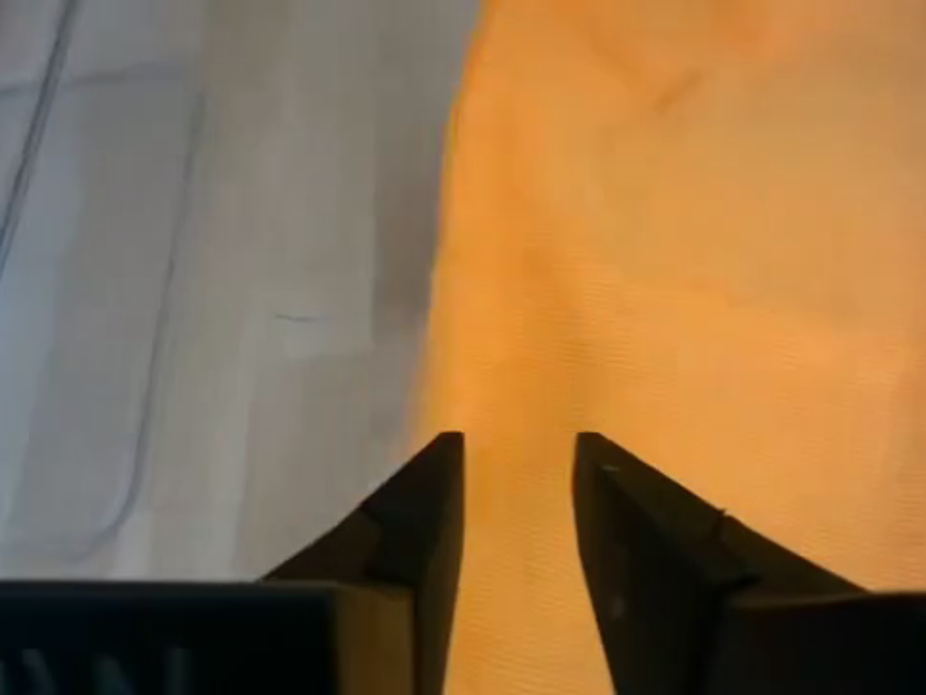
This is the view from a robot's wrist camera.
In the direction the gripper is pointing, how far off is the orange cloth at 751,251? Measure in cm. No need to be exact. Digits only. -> 12
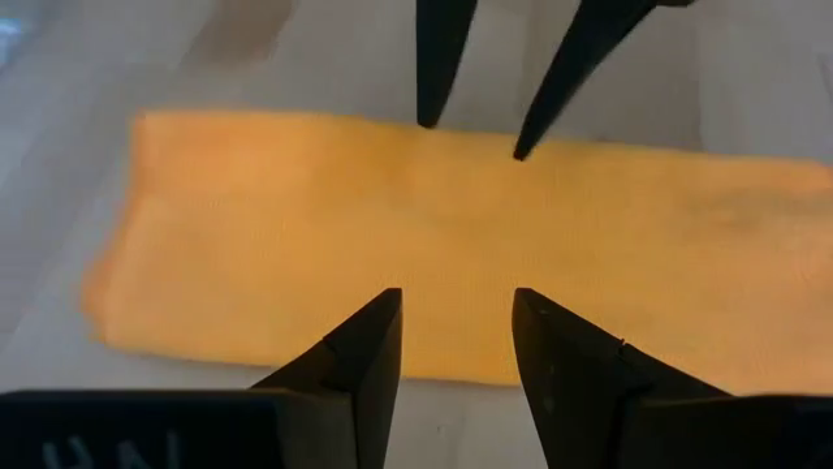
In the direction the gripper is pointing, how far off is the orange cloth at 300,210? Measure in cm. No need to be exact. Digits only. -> 7
